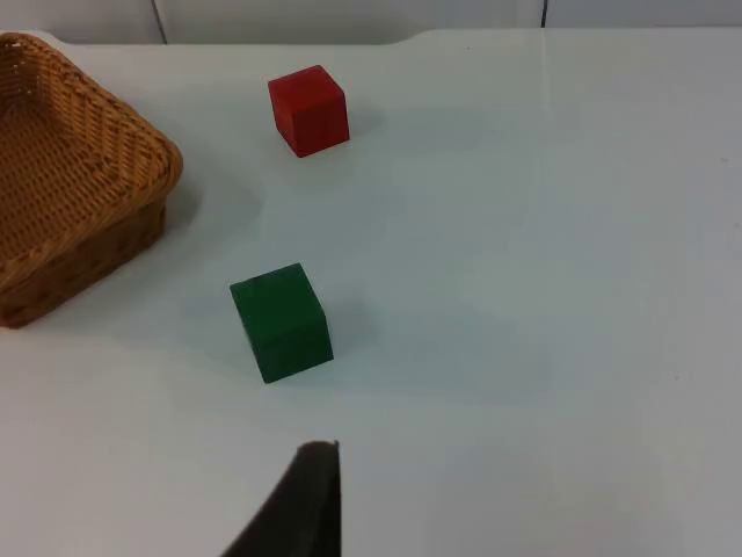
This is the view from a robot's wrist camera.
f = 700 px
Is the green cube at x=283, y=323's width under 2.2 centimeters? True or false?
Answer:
False.
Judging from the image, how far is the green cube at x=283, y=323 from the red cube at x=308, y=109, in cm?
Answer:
21.9
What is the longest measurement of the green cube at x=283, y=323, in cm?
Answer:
6.8
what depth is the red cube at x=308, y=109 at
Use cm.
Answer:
57.2
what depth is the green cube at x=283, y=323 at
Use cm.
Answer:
43.1
